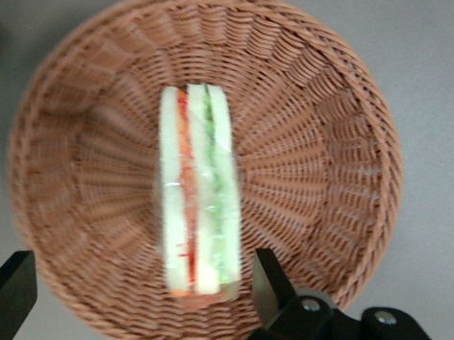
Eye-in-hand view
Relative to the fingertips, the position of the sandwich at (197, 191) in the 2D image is higher.
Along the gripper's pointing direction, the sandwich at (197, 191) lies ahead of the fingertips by 2.9 in.
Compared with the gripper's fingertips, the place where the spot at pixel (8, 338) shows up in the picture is lower.
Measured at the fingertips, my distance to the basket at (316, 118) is 7.5 in.
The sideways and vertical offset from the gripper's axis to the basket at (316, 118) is 4.5 in to the right and 1.6 in up.
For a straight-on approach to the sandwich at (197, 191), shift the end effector 0.6 in to the right and 0.1 in up.
